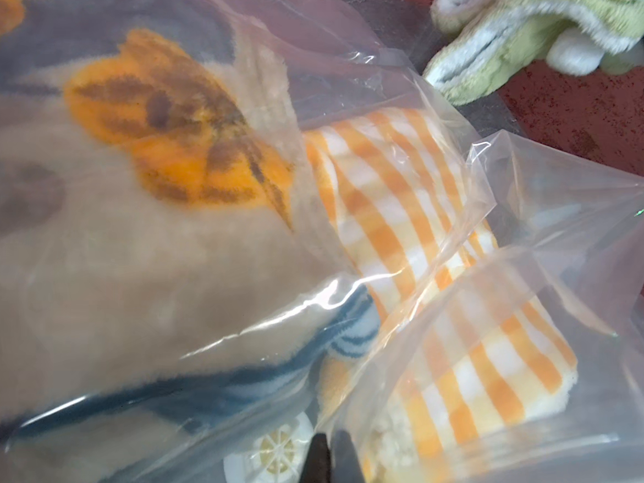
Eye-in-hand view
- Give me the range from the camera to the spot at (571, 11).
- 0.287 metres.
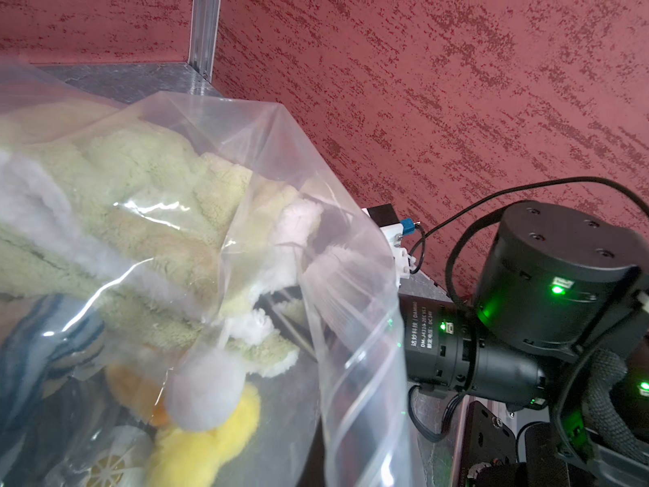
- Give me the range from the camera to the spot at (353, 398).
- 0.085 metres.
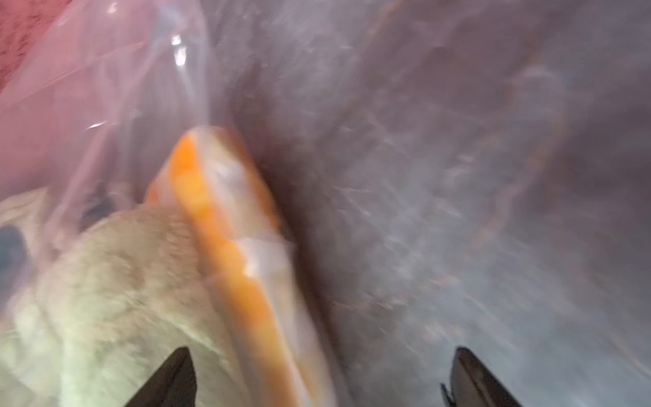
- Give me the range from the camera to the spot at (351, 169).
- 0.178 metres.
